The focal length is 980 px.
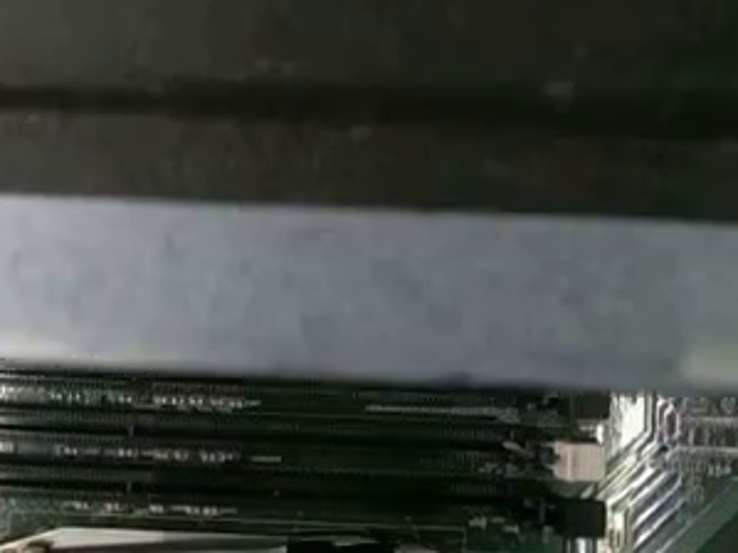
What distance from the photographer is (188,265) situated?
0.04 meters

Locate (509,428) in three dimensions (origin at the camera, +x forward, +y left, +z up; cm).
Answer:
(18.7, -2.6, -2.8)

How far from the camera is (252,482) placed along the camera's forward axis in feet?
0.60

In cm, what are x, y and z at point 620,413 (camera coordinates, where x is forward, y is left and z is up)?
(19.3, -4.7, -2.6)

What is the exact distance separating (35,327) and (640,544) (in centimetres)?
17.5

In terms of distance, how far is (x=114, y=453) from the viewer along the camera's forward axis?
0.18m

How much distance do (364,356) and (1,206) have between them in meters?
0.01

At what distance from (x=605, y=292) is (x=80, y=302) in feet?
0.07

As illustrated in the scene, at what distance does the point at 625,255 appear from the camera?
0.129 feet

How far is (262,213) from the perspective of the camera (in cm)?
3.8

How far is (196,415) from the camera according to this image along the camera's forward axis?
0.18 metres

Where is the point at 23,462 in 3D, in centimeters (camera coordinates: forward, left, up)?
(18.0, 6.4, -3.5)

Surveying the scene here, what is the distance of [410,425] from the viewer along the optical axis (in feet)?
0.61

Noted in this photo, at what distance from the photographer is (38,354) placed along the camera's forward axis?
0.122 feet

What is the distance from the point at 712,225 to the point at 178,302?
21mm

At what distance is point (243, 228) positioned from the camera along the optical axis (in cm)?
3.8
